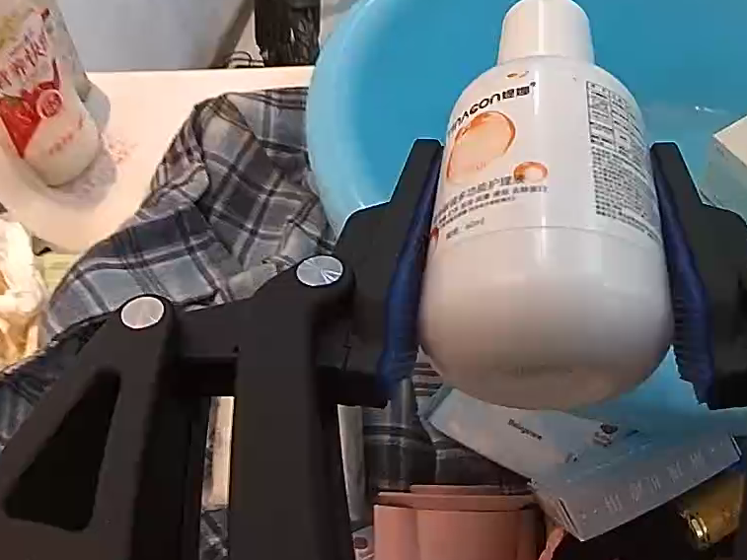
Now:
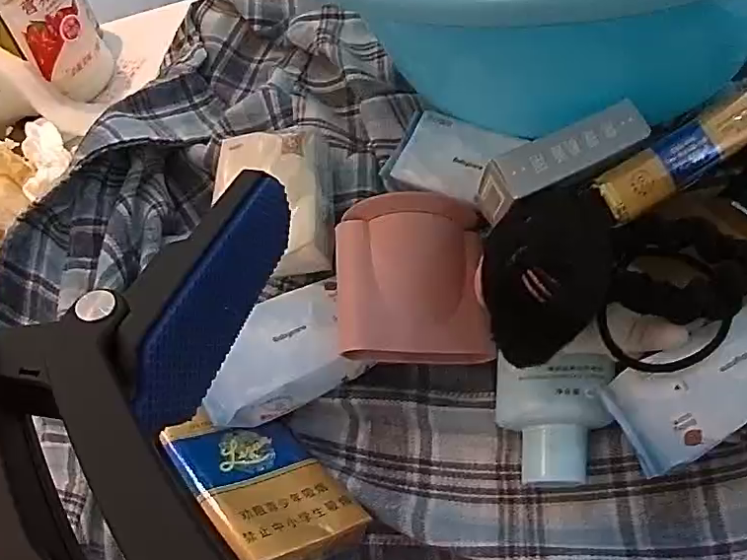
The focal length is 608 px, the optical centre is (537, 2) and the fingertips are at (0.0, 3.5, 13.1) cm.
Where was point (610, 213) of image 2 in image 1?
[694, 539]
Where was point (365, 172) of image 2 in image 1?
[400, 404]
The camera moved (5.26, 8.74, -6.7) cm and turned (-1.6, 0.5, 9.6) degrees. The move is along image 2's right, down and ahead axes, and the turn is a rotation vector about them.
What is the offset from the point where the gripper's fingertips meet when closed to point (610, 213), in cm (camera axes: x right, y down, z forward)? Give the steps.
In image 1: (694, 539)
Lens distortion: too large to triangulate
Depth: about 20.3 cm
Right of the camera: about 2.6 cm
Down from the camera: about 7.4 cm
Offset = (right, down, depth) - fingertips = (2.6, 7.4, 20.3) - (0.0, 3.5, 13.1) = (2.6, 3.9, 7.2) cm
Between the fingers? no
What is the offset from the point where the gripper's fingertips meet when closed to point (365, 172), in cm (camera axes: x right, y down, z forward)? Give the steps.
In image 1: (400, 404)
Lens distortion: too large to triangulate
Depth: about 28.3 cm
Right of the camera: about -8.5 cm
Down from the camera: about 8.4 cm
Offset = (right, down, depth) - fingertips = (-8.5, 8.4, 28.3) - (0.0, 3.5, 13.1) = (-8.5, 4.9, 15.2) cm
Between the fingers? no
